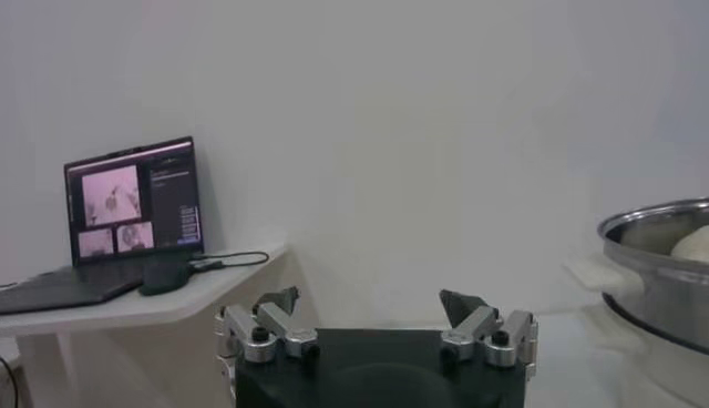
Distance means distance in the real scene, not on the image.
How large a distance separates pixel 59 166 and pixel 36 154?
0.08 metres

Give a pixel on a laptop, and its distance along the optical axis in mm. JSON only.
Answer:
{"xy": [133, 217], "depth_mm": 810}

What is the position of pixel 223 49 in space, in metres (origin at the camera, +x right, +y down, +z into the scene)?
(-0.284, -0.332, 0.772)

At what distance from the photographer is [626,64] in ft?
2.01

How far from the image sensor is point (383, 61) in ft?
2.30

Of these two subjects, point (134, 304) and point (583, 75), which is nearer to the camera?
point (134, 304)

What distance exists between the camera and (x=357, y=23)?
706 millimetres

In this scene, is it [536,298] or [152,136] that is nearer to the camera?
[536,298]

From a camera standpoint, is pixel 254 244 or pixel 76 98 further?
pixel 76 98

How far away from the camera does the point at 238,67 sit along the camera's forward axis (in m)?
0.77

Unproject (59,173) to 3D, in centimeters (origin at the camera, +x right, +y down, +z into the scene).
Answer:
(-74.4, -8.0, 90.3)

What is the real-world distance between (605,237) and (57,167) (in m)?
1.15

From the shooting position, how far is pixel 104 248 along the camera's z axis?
2.719 ft

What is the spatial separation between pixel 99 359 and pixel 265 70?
867 mm

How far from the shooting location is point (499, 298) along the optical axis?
27.58 inches

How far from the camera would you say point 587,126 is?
0.64 m

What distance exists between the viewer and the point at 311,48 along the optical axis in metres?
0.73

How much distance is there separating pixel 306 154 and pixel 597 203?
1.821ft
